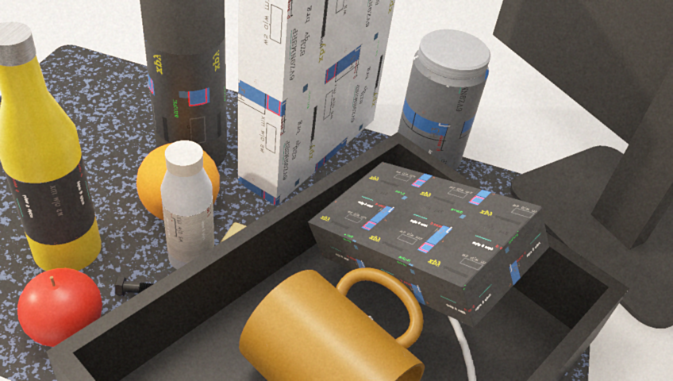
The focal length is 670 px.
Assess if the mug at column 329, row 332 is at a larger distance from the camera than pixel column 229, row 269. no
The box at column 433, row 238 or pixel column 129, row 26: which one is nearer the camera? the box at column 433, row 238
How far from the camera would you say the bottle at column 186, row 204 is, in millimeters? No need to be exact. 557 mm
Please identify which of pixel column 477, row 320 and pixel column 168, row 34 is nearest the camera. pixel column 477, row 320
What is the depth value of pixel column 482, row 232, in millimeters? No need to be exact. 500 mm
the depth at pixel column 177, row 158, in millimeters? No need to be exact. 539 mm
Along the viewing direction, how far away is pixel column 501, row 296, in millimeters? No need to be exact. 494 mm
